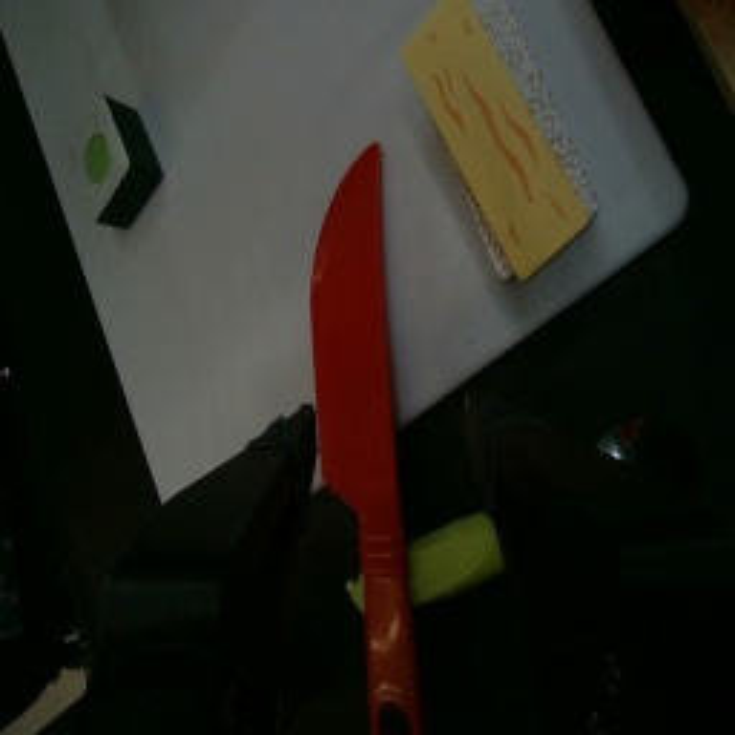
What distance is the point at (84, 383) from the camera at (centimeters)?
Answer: 28.9cm
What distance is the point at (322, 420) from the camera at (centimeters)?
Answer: 20.4cm
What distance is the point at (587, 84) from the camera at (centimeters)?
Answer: 16.4cm
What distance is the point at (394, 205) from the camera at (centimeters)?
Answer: 19.4cm
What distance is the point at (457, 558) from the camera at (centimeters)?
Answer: 17.8cm
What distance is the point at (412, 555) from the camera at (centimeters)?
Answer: 18.7cm
